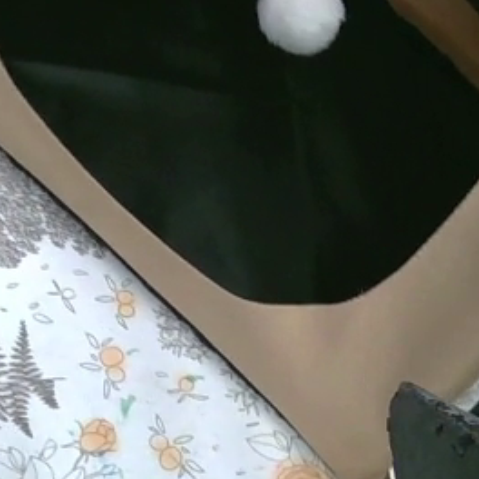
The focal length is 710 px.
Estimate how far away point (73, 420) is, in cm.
35.1
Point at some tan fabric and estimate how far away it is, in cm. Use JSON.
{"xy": [447, 314], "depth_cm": 30.1}
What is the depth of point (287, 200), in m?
0.460
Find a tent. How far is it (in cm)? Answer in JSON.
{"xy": [385, 209], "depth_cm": 49.1}
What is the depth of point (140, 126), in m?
0.443
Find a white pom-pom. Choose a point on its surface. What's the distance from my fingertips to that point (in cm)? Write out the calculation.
Where the fingertips would meet: pixel (184, 399), depth: about 14.9 cm
White pom-pom: pixel (302, 6), depth: about 32.4 cm
Ahead = object depth - fingertip depth = 32.4 - 14.9 = 17.5 cm
Right of the fingertips: about 5.2 cm
Down from the fingertips: about -15.8 cm
Total distance = sqrt(ahead^2 + right^2 + down^2) = sqrt(17.5^2 + 5.2^2 + (-15.8)^2) = 24.1 cm
